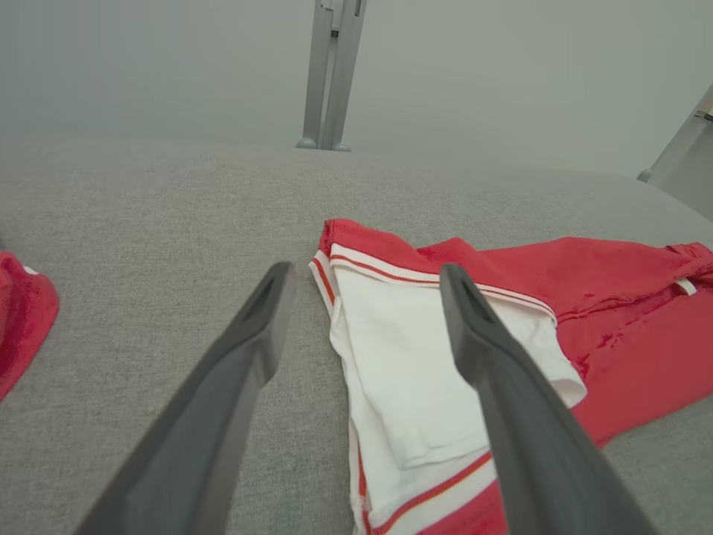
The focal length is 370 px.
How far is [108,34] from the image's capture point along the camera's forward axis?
1.722 feet

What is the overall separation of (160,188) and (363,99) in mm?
497

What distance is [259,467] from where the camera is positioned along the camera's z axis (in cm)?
17.3

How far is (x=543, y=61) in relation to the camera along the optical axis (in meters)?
0.723

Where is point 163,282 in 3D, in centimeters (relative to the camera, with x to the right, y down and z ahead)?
(-12.3, 1.0, 23.2)

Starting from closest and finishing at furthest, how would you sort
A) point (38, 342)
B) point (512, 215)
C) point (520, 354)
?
point (520, 354) < point (38, 342) < point (512, 215)

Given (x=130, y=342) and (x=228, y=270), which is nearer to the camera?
(x=130, y=342)

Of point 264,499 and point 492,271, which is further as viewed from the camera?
point 492,271

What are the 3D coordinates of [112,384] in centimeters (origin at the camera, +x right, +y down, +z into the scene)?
(-12.4, 6.0, 18.4)

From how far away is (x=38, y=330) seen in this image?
0.192 metres

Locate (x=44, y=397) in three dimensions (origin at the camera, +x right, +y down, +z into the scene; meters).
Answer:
(-0.152, 0.063, 0.173)

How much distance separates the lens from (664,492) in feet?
0.677

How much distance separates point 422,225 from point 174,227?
20.5cm

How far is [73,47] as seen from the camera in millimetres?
524

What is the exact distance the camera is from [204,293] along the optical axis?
23.2 centimetres

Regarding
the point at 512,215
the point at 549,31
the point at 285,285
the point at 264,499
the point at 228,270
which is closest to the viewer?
the point at 285,285

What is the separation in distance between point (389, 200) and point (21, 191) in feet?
1.002

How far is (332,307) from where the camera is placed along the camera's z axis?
23.3cm

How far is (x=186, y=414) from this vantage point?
6.3cm

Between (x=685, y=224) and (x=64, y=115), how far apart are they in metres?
0.967

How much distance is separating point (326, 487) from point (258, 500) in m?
0.031

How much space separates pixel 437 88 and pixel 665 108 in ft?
2.202

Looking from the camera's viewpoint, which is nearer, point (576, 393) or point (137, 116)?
point (576, 393)
